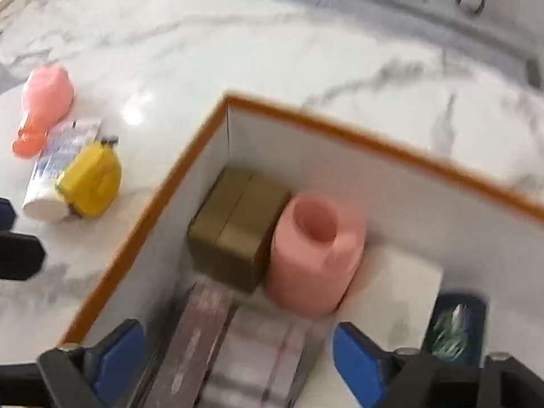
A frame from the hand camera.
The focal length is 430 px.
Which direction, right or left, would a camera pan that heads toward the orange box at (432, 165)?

right

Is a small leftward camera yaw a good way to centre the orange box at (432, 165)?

no

